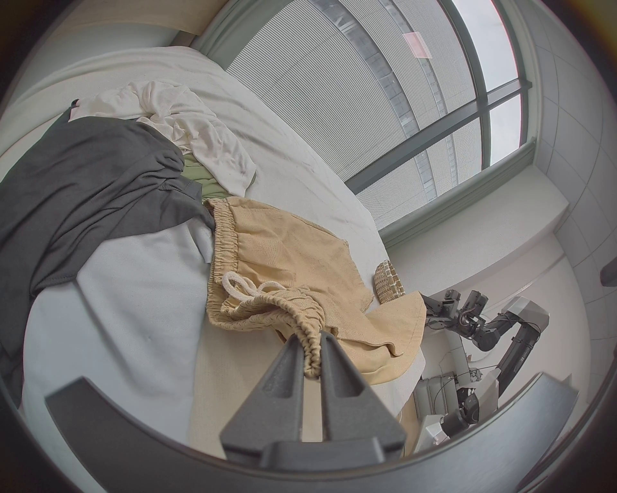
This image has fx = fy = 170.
1. Give the depth of point <293, 157> relative to the camera. Give it in inches. Tell me briefly.
Approximately 23.3 inches.
2. What's the 3D distance point <308, 185> to point <447, 348> in inches? Tell me briefly.
I get 111.0 inches.
3. depth from camera for point <290, 103>
Give it in inches. Tell me briefly.
Point <290, 103> sits about 35.0 inches away.
4. What's the camera depth reading for point <233, 220> in inches? Tell me briefly.
Roughly 8.2 inches.
5. Depth estimate for point <242, 393>, please. Give it in inches. Tell me briefly.
Estimated at 5.6 inches.
6. Work out how far point <308, 185> is from the camera's viewpoint. Give it in inches. Tell me briefly.
The camera is 22.8 inches from point <308, 185>.
7. From where this photo was taken, how far away is point <447, 348> in inches? Tell me briefly.
Maybe 67.2 inches.
